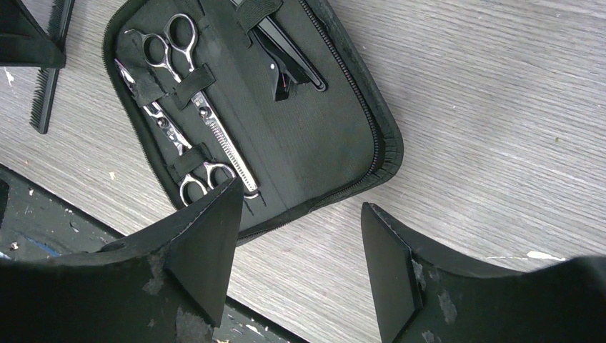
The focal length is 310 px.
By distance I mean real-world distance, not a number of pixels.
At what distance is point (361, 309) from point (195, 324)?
181 millimetres

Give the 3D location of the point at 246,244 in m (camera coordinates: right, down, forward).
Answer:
(-0.050, 0.062, 0.264)

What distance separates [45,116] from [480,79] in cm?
38.7

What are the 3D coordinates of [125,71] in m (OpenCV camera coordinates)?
(-0.150, -0.085, 0.256)

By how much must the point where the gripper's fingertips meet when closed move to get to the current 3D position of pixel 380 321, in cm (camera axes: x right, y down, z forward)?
(3.1, 3.8, -3.7)

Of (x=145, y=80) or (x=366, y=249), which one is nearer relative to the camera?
(x=366, y=249)

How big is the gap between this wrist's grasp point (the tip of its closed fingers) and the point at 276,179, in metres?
0.090

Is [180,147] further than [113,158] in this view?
No

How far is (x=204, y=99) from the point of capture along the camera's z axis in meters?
0.238

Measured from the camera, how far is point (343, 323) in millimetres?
250

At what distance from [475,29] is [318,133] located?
0.114m

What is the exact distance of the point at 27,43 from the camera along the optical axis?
25.6 centimetres

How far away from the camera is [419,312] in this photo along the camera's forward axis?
75 mm

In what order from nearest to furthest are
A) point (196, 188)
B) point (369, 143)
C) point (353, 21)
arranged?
point (369, 143) < point (353, 21) < point (196, 188)

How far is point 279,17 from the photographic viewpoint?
0.610ft

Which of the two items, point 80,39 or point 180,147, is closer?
point 180,147

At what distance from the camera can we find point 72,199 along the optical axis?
0.319 metres

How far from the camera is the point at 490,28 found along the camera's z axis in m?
0.183

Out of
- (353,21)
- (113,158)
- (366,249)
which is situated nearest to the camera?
(366,249)

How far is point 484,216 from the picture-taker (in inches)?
7.97

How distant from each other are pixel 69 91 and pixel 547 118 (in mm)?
389

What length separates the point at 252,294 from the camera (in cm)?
27.1

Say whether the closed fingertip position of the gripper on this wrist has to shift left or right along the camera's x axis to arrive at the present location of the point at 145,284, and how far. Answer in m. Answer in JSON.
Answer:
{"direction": "left", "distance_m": 0.029}

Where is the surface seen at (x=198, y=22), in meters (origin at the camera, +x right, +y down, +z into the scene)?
(-0.080, -0.113, 0.231)

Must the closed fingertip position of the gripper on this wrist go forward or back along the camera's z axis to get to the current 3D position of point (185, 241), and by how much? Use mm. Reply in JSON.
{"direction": "back", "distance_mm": 60}

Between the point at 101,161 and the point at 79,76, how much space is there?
80 mm
